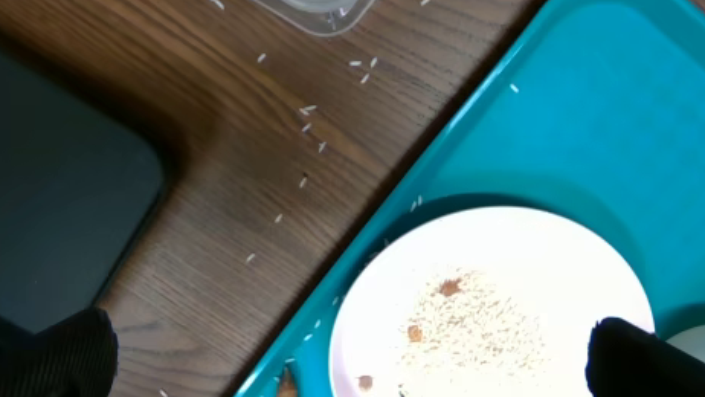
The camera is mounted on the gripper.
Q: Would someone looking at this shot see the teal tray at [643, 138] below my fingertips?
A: no
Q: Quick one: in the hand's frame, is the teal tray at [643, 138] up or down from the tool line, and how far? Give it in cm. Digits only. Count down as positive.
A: 3.8
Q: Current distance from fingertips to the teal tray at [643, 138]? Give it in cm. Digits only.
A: 25.0
